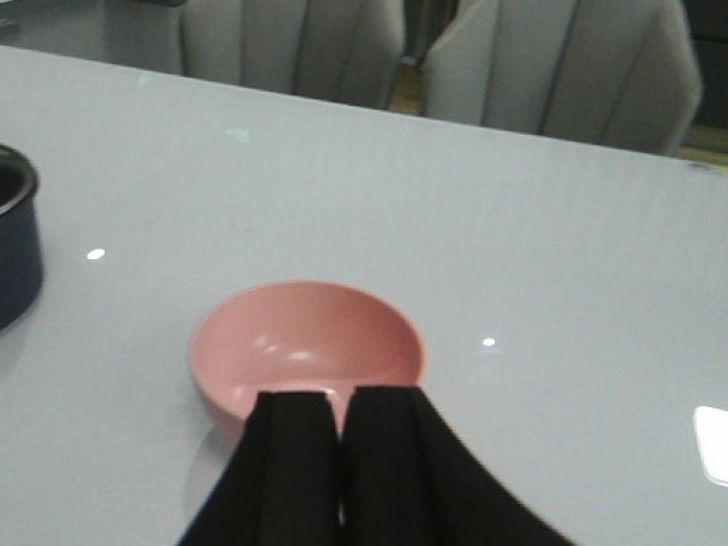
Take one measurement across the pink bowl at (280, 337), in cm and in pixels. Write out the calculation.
True size ~ 13.2 cm
Edges: (191, 365), (420, 344)
Size in the image = sqrt((420 - 191)**2 + (365 - 344)**2) = 230 px
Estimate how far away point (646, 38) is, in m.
1.146
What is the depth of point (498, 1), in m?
1.210
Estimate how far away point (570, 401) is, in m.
0.429
